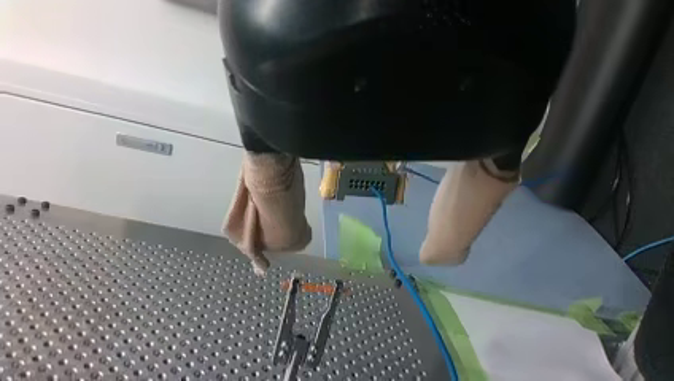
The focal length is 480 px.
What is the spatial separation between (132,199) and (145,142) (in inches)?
5.26

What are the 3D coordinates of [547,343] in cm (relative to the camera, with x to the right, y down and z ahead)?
(28.9, 19.5, 68.3)

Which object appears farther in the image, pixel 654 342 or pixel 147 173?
pixel 147 173

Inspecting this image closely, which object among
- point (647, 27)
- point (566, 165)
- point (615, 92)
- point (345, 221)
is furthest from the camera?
point (566, 165)

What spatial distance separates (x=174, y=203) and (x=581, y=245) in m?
0.908

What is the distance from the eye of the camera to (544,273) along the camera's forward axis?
0.908 meters

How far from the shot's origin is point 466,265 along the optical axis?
867 mm

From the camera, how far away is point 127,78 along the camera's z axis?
125.4 centimetres

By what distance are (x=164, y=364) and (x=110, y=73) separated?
103.8 cm

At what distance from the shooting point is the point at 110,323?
0.467 metres

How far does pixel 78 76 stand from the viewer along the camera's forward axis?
4.052ft

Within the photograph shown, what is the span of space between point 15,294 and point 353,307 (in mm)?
366

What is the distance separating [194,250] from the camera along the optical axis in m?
0.649

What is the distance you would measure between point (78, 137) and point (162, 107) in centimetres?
22.5

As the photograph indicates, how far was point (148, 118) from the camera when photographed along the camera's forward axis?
1.096 meters

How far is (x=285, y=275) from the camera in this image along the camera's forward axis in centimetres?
64.9

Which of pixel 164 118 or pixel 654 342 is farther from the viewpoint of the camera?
pixel 164 118

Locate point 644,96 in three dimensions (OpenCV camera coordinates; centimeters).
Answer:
(66.8, -24.3, 107.1)

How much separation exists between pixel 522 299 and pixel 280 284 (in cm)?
42.9

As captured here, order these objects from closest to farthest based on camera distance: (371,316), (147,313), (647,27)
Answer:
(147,313)
(371,316)
(647,27)

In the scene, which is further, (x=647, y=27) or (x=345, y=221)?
(x=647, y=27)

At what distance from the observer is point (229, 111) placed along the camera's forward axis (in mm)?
1313

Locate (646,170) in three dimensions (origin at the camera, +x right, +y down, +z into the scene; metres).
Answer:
(0.650, -0.075, 1.038)
